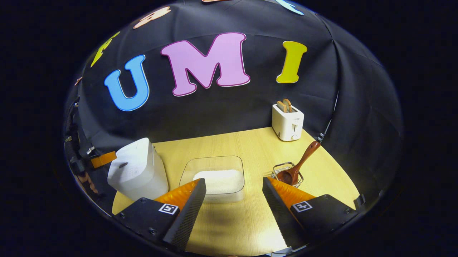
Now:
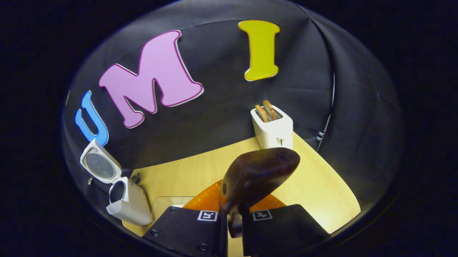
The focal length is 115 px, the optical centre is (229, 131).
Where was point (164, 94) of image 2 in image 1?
[221, 76]
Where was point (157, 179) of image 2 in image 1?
[177, 152]
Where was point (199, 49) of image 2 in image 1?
[255, 52]
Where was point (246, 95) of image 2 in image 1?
[273, 92]
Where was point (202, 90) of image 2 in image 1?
[249, 80]
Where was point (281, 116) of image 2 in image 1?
[296, 111]
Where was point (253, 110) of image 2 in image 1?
[275, 105]
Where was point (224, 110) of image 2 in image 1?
[256, 100]
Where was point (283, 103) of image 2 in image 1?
[296, 104]
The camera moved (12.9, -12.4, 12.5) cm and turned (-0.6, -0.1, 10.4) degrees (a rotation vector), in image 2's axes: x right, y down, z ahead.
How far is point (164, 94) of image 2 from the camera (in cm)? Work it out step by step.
Match in image 1: (221, 76)
Lens distortion: too large to triangulate
Estimated depth ≈ 31.4 cm
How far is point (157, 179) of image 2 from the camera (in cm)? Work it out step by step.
Match in image 1: (177, 152)
Lens distortion: too large to triangulate
Estimated depth ≈ 49.8 cm
